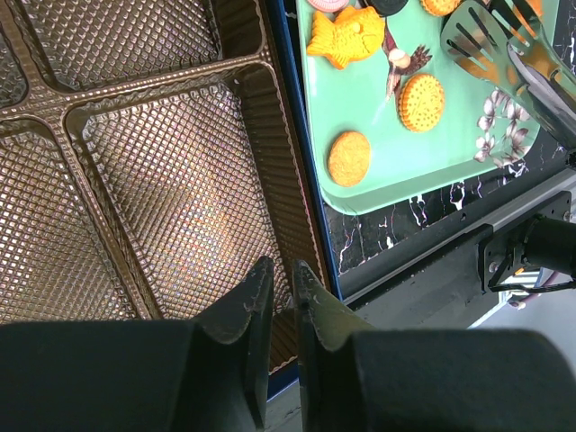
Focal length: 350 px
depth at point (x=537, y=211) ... 45.1cm.
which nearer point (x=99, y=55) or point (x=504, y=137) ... Point (x=99, y=55).
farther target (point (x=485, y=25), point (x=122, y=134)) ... Point (x=485, y=25).
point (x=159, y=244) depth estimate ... 21.0cm.
